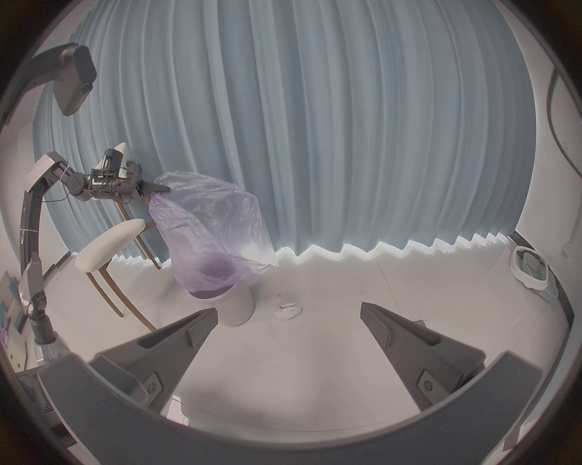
Q1. If I'm looking through this camera, how far away is the surface at 330,206, in centimetres?
A1. The depth of the surface at 330,206 is 71 cm.

Q2. Need depth of the surface at 383,243 from the camera. Report lengths in centimetres.
A2. The surface at 383,243 is at a depth of 88 cm.

Q3. I want to know how far the surface at 328,288 is from the camera. Report lengths in centimetres.
A3. Judging by eye, the surface at 328,288 is 67 cm from the camera.

Q4. What's the camera's distance to the surface at 285,103, in centimetres?
A4. Judging by eye, the surface at 285,103 is 47 cm from the camera.

Q5. The surface at 284,92 vs the surface at 356,175, which is nearer the lens?
A5. Comparing the surface at 284,92 and the surface at 356,175, the smaller distance from the camera belongs to the surface at 284,92.

Q6. is the surface at 258,171 closer than 90 cm to the camera
A6. Yes

Q7. Length of the straight line joining the surface at 284,92 and the surface at 285,103, in centimetres?
A7. The distance from the surface at 284,92 to the surface at 285,103 is 4 cm.

